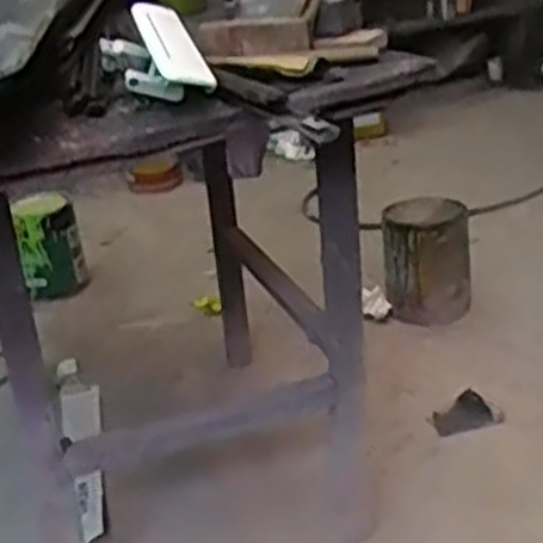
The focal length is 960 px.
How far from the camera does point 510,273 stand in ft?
6.922

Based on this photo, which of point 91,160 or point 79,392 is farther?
point 79,392

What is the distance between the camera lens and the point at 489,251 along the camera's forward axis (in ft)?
7.441

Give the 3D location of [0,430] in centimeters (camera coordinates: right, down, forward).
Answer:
(-44.0, 25.8, 154.6)

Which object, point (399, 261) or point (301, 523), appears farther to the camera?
point (399, 261)

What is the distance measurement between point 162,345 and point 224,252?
0.699 feet

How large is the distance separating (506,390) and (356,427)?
1.539 ft

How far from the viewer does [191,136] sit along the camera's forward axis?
92.6 cm

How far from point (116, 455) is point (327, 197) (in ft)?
1.354

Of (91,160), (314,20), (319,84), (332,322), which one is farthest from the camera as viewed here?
(332,322)

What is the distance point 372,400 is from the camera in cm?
165.6

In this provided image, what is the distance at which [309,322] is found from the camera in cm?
127.2

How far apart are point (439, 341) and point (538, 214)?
0.737 meters

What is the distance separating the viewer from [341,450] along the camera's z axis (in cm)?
132.3

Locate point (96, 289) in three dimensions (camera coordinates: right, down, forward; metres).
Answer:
(-0.392, 0.040, 2.133)

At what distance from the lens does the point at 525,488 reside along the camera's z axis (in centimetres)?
134.7

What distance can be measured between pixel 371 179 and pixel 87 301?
41.38 inches

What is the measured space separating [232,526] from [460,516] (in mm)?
321

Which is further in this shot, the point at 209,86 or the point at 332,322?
the point at 332,322

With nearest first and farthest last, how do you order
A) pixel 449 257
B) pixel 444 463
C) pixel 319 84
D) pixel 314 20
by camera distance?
pixel 319 84 < pixel 314 20 < pixel 444 463 < pixel 449 257

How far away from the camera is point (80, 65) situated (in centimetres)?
113.6

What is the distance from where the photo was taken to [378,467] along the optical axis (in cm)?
144.8

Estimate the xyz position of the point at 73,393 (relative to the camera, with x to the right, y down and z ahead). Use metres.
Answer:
(-0.368, 0.226, 1.768)
